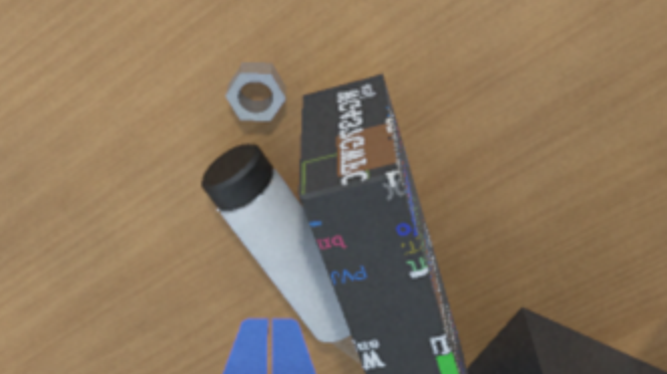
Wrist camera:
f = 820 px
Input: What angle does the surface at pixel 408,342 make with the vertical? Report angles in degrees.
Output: 90
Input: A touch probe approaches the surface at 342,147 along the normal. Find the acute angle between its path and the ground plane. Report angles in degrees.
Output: 0
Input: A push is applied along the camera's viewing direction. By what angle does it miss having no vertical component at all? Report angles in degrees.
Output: 57
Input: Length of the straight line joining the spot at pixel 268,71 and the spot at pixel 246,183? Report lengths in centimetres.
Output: 2.8
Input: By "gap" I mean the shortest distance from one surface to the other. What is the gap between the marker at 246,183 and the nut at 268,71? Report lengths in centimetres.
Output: 0.8
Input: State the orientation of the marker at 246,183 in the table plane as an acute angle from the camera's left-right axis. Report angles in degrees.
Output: 61
